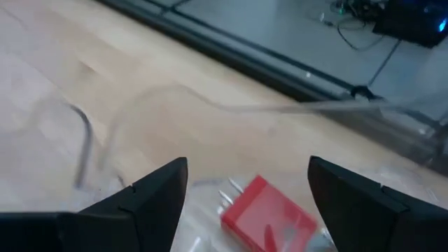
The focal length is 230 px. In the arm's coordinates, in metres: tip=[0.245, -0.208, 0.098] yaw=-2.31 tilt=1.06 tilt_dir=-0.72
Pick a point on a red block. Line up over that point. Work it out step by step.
Red block: at (267, 213)
Going straight down, the gripper lands at: (243, 213)
Gap right in the image ~ 0.018 m
Gap up in the image ~ 0.000 m
Image right, in the arm's axes = (cos(yaw), sin(yaw)) = (cos(-2.31), sin(-2.31)) = (-0.674, -0.739)
Image up, in the arm's axes = (-sin(yaw), cos(yaw)) = (0.739, -0.674)
Move = gap right * image right + gap up * image up = 0.018 * (-0.674, -0.739) + 0.000 * (0.739, -0.674) = (-0.012, -0.013) m
Goal = tip + move = (0.245, -0.208) + (-0.012, -0.013) = (0.233, -0.221) m
Distance to move = sqrt((-0.012)**2 + (-0.013)**2) = 0.018 m
Lined up before the move (within 0.02 m)? 0.018 < 0.02, so yes
